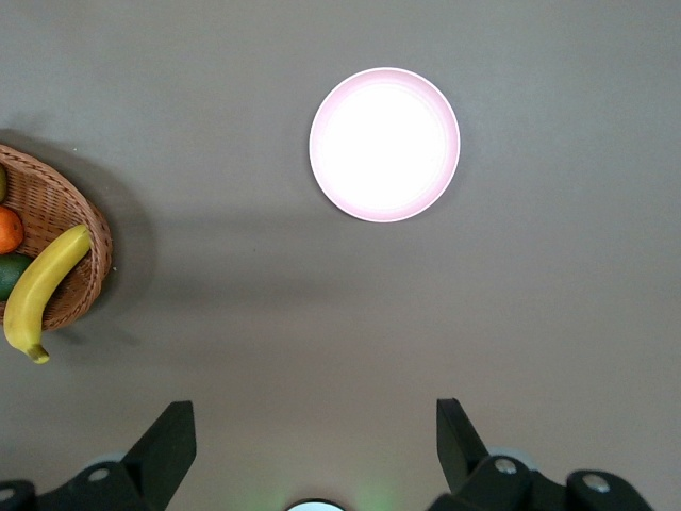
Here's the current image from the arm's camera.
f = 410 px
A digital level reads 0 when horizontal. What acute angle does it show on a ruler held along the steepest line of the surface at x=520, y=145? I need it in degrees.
0 degrees.
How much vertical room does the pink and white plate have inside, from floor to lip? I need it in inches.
0.6 inches.
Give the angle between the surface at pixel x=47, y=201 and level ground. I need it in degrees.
5 degrees.
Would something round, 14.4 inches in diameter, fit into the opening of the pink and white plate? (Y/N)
N.
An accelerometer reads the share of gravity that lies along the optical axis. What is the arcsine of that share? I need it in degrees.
77 degrees.
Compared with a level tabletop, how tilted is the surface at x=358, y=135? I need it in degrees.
1 degree.
